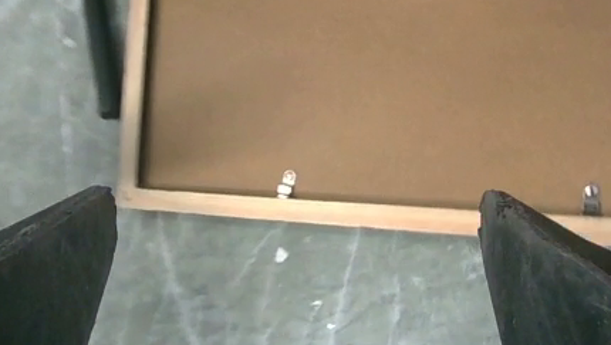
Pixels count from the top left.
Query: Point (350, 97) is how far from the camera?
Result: 38.3cm
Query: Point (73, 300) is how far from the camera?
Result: 12.6cm
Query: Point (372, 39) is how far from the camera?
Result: 37.9cm
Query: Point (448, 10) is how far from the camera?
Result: 36.4cm
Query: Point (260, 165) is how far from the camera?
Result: 40.6cm
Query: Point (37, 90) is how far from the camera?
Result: 49.5cm
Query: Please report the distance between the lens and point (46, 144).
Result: 49.1cm
